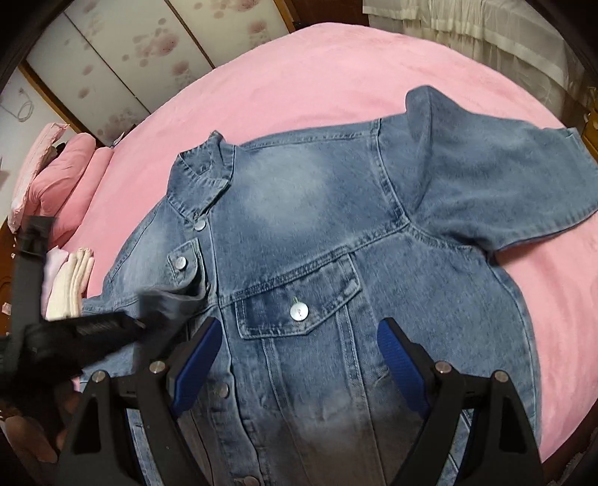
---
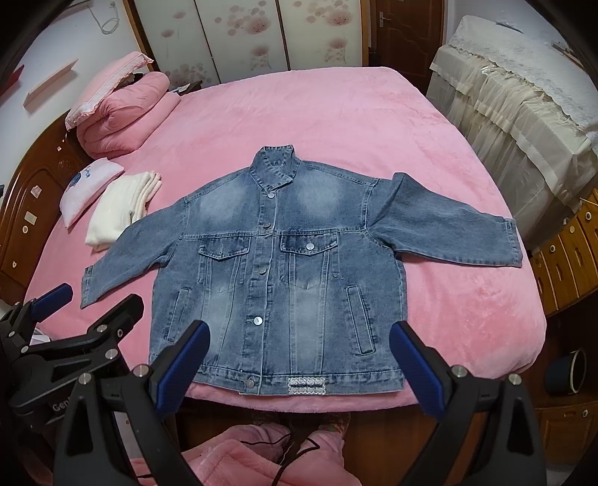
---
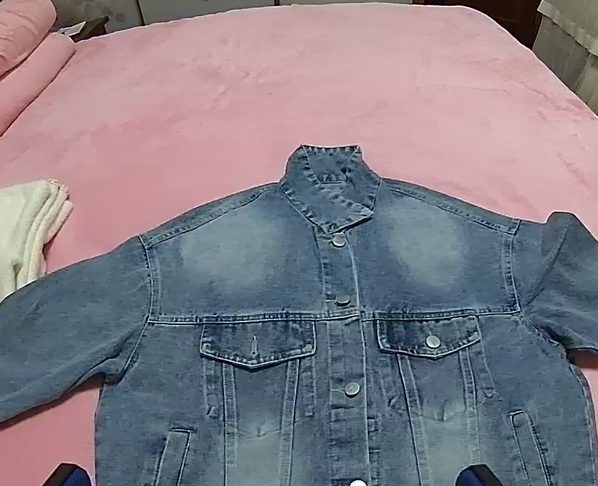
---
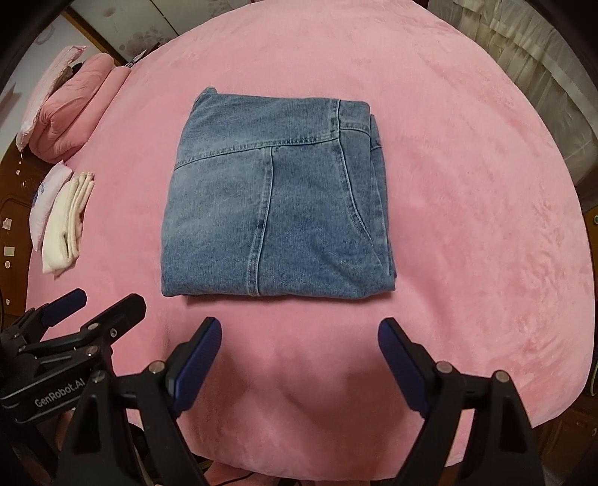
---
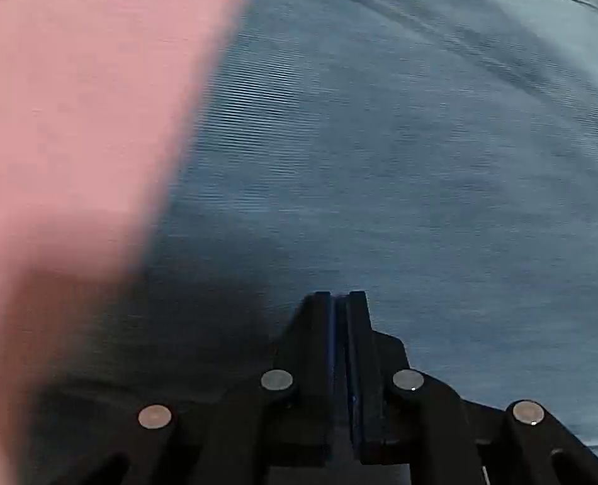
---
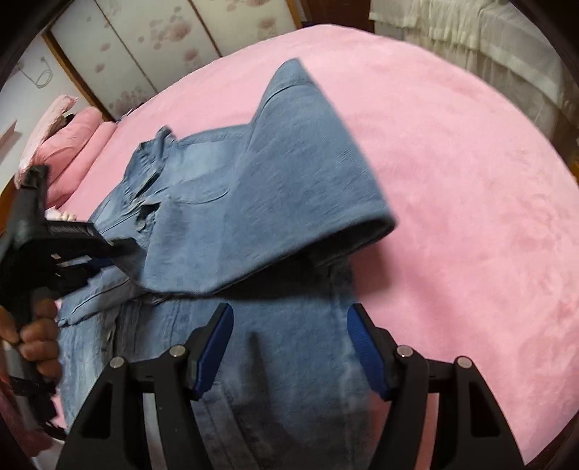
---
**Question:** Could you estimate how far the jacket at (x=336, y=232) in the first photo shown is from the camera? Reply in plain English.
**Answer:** It's 21.8 cm away.

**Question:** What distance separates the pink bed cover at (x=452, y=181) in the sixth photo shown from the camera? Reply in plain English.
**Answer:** 15.8 cm.

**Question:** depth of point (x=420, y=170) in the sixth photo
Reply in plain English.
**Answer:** The camera is 17.3 cm from point (x=420, y=170) in the sixth photo.

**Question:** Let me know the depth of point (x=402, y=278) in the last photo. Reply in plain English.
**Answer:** It's about 14.1 cm away.

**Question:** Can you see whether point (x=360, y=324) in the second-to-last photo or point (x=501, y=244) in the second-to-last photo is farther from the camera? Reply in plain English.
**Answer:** Point (x=501, y=244) in the second-to-last photo lies farther out.

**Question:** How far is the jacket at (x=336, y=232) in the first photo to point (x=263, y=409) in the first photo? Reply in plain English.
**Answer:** Around 18.1 cm.

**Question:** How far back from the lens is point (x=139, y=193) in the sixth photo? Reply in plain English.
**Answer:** It's roughly 31.1 cm from the lens.

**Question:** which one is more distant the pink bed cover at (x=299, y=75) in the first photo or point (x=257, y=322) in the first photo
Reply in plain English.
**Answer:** That would be the pink bed cover at (x=299, y=75) in the first photo.

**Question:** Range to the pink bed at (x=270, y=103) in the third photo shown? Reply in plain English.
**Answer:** Roughly 137.9 cm.

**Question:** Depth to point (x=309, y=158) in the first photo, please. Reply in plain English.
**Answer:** Point (x=309, y=158) in the first photo sits about 27.6 cm away.

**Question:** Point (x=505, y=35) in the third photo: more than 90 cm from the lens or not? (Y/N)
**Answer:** Y

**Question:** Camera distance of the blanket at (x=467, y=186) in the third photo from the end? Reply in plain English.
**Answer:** About 21.4 cm.

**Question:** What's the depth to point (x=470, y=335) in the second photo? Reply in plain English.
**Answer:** Point (x=470, y=335) in the second photo sits about 36.7 cm away.

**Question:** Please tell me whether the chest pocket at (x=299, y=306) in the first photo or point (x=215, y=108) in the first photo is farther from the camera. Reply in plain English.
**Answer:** Point (x=215, y=108) in the first photo, by depth.

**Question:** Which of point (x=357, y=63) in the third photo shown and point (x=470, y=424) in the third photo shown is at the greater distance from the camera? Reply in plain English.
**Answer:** I think point (x=357, y=63) in the third photo shown.

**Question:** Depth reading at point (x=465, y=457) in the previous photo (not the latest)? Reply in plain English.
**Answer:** The camera is 5.5 cm from point (x=465, y=457) in the previous photo (not the latest).

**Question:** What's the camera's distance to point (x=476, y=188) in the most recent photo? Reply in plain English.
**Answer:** That's 14.6 cm.

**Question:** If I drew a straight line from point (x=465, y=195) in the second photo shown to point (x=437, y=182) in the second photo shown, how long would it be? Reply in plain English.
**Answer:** Roughly 9.0 cm in a straight line.

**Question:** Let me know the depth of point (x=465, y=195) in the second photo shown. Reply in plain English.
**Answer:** Approximately 51.1 cm.

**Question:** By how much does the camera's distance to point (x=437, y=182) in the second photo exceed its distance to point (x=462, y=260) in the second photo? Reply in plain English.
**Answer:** Close to 11.4 cm.

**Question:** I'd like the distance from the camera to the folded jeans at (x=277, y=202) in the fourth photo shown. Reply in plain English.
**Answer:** It's 25.5 cm away.

